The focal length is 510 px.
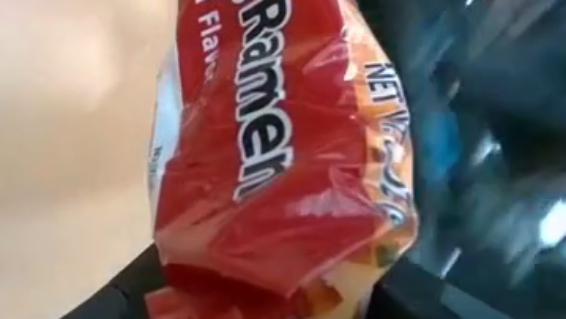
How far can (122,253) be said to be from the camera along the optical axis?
0.833ft

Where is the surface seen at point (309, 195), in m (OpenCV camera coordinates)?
(0.003, 0.005, 0.072)

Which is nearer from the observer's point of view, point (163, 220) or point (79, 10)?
point (163, 220)

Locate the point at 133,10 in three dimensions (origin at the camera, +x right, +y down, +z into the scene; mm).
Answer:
(-88, -87, 287)

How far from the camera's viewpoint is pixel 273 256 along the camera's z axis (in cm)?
6.9

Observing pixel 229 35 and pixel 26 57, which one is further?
pixel 26 57

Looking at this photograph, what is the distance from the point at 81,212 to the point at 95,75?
0.229 feet

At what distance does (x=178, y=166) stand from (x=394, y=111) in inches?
1.35

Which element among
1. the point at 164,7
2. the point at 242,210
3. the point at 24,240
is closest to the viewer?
the point at 242,210

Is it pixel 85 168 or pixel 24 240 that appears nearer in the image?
pixel 24 240

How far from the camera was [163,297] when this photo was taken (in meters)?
0.068

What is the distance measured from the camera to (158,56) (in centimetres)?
31.1

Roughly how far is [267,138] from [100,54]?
203 mm

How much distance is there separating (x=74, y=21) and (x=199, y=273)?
0.668ft

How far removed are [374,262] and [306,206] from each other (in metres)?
0.012

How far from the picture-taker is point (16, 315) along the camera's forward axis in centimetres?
18.3

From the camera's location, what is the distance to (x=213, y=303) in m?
0.070

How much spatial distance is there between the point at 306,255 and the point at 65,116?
0.187 meters

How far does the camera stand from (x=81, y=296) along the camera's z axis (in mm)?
220

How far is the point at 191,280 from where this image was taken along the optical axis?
7.1 centimetres

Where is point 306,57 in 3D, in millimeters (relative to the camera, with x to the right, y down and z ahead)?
(3, -16, 81)

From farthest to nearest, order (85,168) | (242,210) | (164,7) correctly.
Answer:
(164,7), (85,168), (242,210)

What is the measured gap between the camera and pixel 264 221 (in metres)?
0.071
